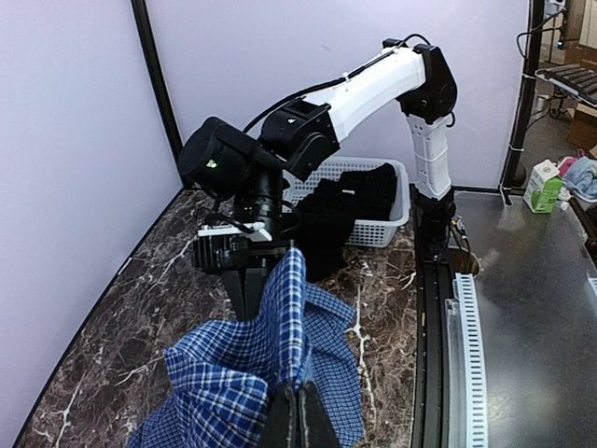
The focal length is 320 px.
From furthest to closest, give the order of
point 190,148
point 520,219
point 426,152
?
point 520,219 > point 426,152 > point 190,148

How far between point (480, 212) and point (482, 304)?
308 mm

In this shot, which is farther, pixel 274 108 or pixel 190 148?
pixel 274 108

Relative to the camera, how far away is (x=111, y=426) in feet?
1.43

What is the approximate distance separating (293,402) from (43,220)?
701mm

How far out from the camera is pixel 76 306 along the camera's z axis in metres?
0.63

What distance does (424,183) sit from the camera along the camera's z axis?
58.3cm

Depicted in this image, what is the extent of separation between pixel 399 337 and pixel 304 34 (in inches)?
27.93

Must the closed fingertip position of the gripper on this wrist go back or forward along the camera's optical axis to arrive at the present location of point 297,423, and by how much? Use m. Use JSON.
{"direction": "back", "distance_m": 0.018}

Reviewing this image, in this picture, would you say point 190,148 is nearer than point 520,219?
Yes

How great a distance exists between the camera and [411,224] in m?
0.75

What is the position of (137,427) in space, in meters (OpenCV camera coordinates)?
(-0.266, 0.353, 0.437)

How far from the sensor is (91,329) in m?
0.61

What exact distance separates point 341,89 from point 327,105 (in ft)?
0.14

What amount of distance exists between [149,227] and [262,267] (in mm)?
717

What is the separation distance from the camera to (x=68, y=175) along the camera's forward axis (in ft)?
1.97

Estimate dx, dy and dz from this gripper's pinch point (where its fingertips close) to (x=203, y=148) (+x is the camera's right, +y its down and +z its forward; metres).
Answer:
(-0.086, -0.128, 0.204)

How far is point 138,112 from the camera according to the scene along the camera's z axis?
0.81 meters

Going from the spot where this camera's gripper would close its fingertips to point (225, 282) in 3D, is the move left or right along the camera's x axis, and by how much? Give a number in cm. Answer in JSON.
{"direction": "left", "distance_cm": 6.7}

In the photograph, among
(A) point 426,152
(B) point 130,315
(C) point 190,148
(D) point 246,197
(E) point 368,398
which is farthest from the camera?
(B) point 130,315

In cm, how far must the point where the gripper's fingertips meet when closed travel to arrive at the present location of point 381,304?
53.7

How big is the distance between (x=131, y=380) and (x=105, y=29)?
82.3 centimetres

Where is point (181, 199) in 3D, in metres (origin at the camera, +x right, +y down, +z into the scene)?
(-0.343, -0.081, 0.968)

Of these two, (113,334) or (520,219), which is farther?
(520,219)

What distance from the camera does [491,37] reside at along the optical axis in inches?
22.26

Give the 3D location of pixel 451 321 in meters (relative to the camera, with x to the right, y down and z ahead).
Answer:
(0.301, 0.180, 0.531)

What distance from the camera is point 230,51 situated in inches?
30.15
